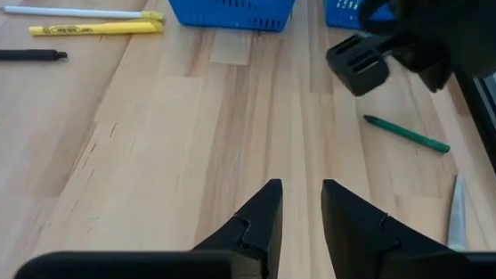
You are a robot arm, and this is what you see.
Operator: Say how the jaws should travel, in their own frame, to arrive at the grey pen at (x=456, y=227). Roughly is fine.
Robot: 141 millimeters right; 99 millimeters down; 106 millimeters forward
Operator: Looking down from my wrist, is the white pencil at (x=19, y=10) off to my left?
Robot: yes
Operator: Up or down, and how much, to bring the fingers in line with the white pencil at (x=19, y=10) in the wrist camera picture? Roughly is fine.
Robot: 79 millimeters up
Operator: Along the gripper's pointing direction, how far is the fingertip plane from the white pencil at (x=19, y=10)? Roughly is fine.
Robot: ~260 millimeters
